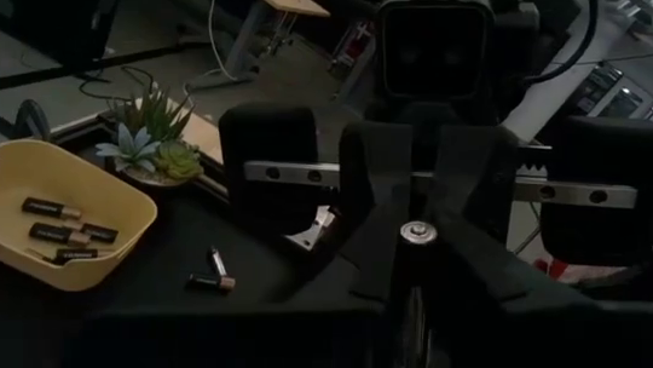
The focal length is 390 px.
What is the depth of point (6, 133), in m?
1.454
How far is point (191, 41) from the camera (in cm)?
284.2
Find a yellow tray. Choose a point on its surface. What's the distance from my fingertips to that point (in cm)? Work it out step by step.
Where the fingertips would meet: pixel (410, 222), depth ≈ 11.0 cm
Yellow tray: pixel (39, 172), depth ≈ 39.9 cm
Ahead = object depth - fingertip depth = 39.9 - 11.0 = 28.9 cm
Right of the fingertips ≈ -35.4 cm
Down from the fingertips ≈ 0.0 cm
Straight-line distance = sqrt(ahead^2 + right^2 + down^2) = sqrt(28.9^2 + (-35.4)^2 + 0.0^2) = 45.7 cm
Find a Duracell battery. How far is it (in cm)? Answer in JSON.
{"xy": [61, 235], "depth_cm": 37.6}
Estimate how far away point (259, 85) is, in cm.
286.2
